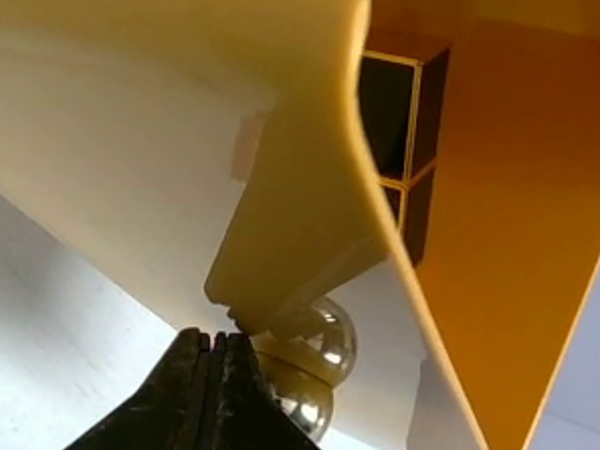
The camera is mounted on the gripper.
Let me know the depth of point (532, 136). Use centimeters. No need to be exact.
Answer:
28
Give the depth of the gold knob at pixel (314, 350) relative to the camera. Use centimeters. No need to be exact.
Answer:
14
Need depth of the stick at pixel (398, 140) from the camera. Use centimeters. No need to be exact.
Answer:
23
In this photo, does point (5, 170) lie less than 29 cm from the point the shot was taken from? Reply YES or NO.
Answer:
YES
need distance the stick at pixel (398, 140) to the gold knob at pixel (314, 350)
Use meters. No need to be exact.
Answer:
0.10
